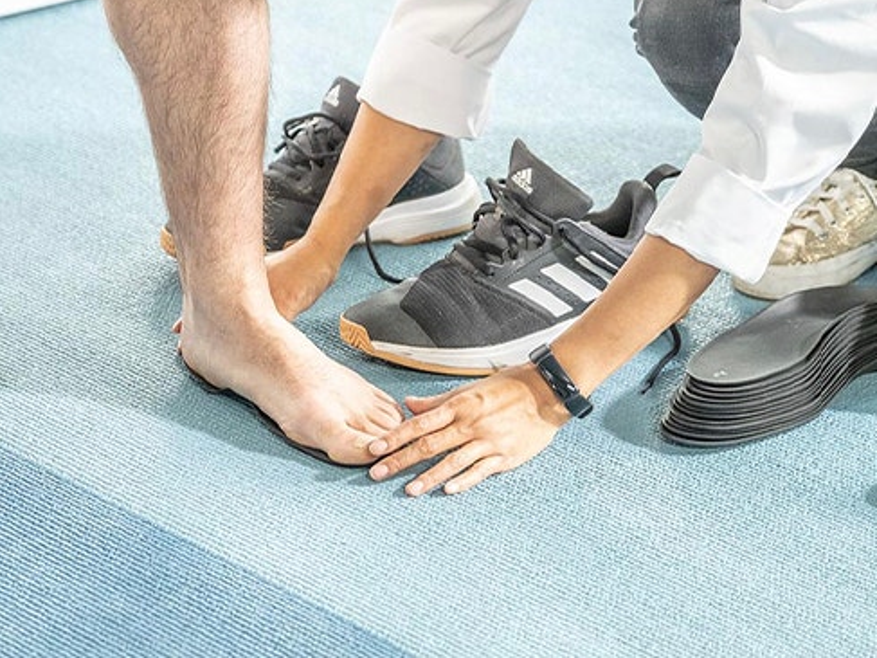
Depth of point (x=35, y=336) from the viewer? Approx. 232 cm
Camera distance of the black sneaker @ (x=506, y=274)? Approx. 234 cm
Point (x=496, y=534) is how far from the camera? Approx. 209 cm
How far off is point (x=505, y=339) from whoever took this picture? Approx. 231 cm
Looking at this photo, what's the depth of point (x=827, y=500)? Approx. 218 cm
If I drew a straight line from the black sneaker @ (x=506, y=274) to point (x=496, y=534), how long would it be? Approx. 31 cm
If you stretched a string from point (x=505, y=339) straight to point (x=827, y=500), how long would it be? Approx. 29 cm
